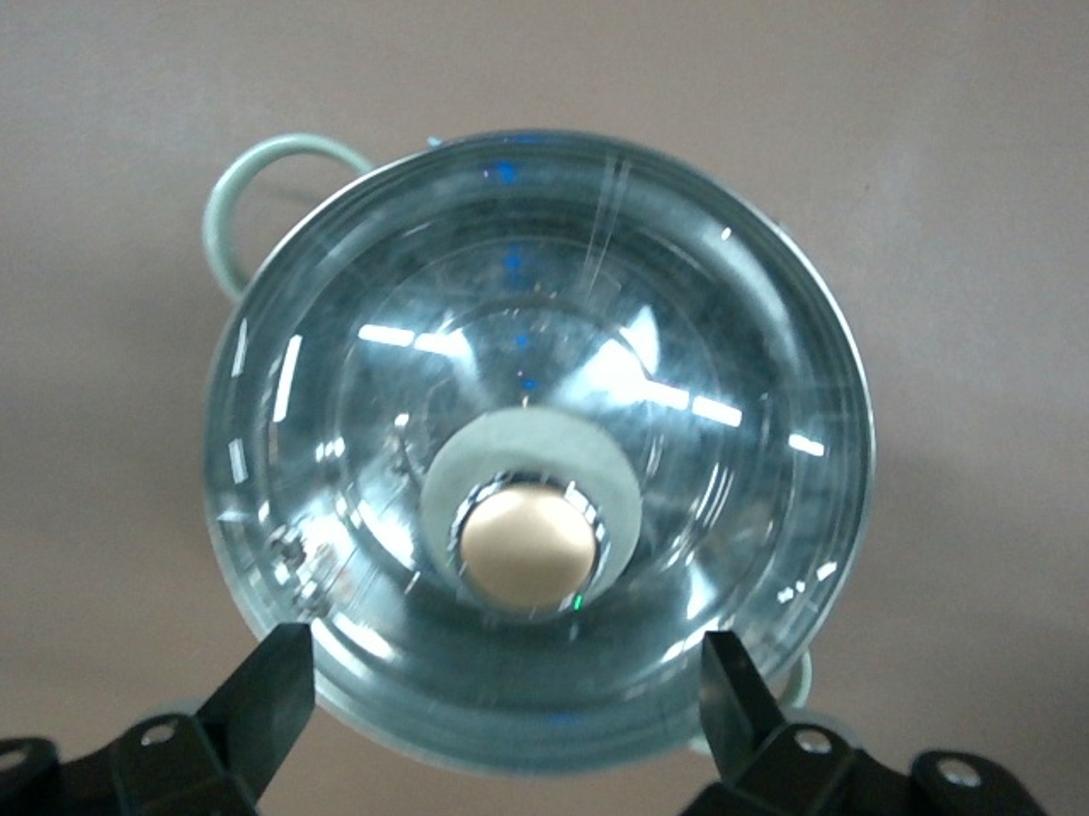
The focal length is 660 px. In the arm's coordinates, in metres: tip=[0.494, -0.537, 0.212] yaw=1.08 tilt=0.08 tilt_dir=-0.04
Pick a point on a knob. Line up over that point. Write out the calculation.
Knob: pixel (530, 541)
Where the gripper would land: (510, 622)
Gap right in the picture ~ 0.006 m
Gap up in the picture ~ 0.025 m
Picture right, in the arm's axes = (cos(yaw), sin(yaw)) = (cos(1.08), sin(1.08)) = (0.471, 0.882)
Picture up, in the arm's axes = (-sin(yaw), cos(yaw)) = (-0.882, 0.471)
Move = gap right * picture right + gap up * picture up = 0.006 * (0.471, 0.882) + 0.025 * (-0.882, 0.471) = (-0.019, 0.017) m
Goal = tip + move = (0.494, -0.537) + (-0.019, 0.017) = (0.475, -0.520) m
Distance to move = sqrt((-0.019)**2 + 0.017**2) = 0.025 m
Already lined up (within 0.02 m)? 0.025 >= 0.02, so no
